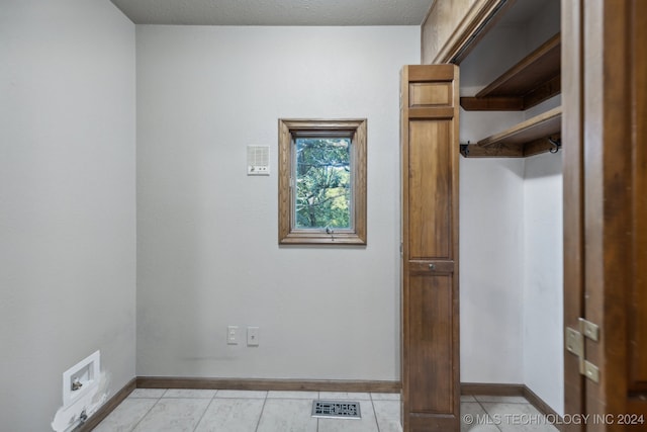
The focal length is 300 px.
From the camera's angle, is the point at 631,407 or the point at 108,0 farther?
the point at 108,0

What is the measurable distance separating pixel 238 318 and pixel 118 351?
81 cm

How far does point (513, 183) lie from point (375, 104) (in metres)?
1.15

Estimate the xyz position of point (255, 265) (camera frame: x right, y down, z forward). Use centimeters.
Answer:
(-51, 37, 227)

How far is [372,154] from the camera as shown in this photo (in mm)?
2248

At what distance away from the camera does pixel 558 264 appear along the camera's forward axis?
74.7 inches

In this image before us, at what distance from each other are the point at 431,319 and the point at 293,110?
171 cm

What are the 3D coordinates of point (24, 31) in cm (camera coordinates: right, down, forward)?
(-144, -89, 146)

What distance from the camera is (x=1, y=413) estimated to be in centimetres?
135

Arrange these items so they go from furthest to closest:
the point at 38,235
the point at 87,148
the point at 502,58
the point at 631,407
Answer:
the point at 502,58
the point at 87,148
the point at 38,235
the point at 631,407

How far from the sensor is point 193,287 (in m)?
2.27

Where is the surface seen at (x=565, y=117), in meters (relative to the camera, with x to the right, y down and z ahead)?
(0.68, -0.28, 0.85)

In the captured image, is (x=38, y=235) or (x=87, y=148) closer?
(x=38, y=235)

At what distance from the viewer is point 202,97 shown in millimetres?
2264

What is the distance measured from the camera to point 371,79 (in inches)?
88.4

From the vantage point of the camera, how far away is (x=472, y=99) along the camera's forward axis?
7.19ft

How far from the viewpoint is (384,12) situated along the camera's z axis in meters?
2.09

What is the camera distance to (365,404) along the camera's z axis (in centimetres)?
208

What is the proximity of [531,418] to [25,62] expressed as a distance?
138 inches

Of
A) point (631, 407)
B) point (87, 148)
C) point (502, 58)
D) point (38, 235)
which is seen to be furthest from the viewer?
point (502, 58)

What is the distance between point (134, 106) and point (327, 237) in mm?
1733

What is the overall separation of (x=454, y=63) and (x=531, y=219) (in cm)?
120

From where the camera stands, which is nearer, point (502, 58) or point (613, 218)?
point (613, 218)
